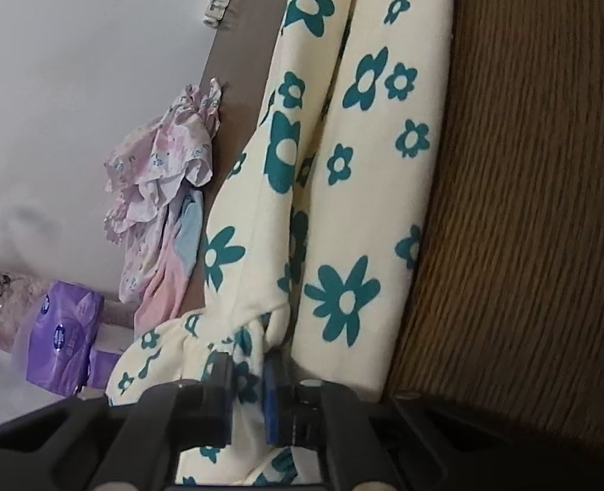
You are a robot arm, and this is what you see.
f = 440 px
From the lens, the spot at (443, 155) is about 5.1 in away.
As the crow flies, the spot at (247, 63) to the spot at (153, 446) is 15.6 in.
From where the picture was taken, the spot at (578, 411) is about 2.8 in away.
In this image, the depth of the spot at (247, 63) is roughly 15.8 in.
